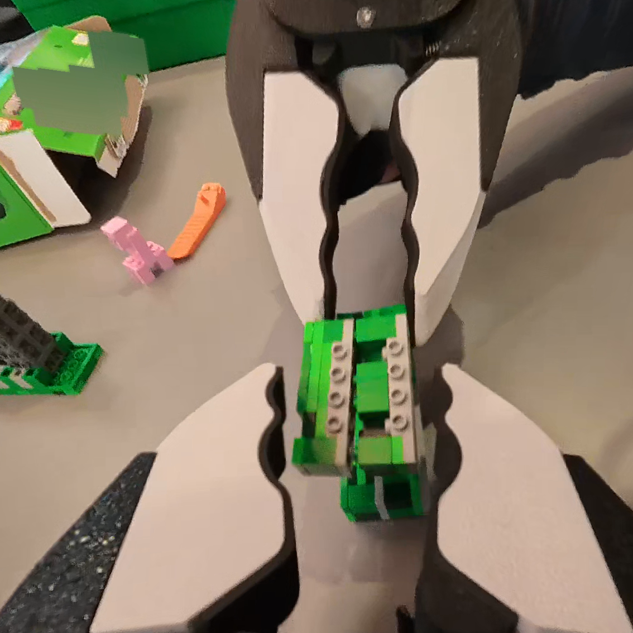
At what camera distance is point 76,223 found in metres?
0.380

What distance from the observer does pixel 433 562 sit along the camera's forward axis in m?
0.064

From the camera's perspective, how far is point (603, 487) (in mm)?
75

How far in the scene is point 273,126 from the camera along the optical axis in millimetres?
171

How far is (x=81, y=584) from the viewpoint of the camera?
0.210ft

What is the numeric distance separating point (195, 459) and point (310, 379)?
0.056 m

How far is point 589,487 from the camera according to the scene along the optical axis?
0.075 m

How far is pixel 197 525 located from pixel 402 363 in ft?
0.261

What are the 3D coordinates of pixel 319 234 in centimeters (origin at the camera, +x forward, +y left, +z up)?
(16.5, -0.2, 2.6)

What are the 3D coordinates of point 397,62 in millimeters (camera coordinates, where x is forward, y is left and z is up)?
(177, -30, 87)

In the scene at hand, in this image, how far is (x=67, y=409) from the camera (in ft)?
0.826

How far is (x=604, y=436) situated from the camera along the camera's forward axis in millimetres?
160

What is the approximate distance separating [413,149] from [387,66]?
40mm

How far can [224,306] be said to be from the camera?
0.914ft

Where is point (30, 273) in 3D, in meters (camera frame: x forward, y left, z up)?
(0.363, 0.206, 0.025)
